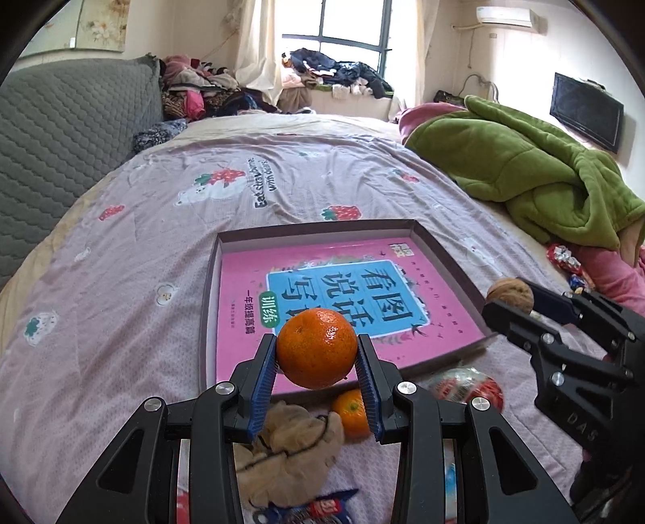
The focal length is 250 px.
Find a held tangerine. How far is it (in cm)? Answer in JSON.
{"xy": [317, 348], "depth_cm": 10.3}
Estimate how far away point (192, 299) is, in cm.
26.2
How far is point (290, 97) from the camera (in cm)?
205.0
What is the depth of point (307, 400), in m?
0.182
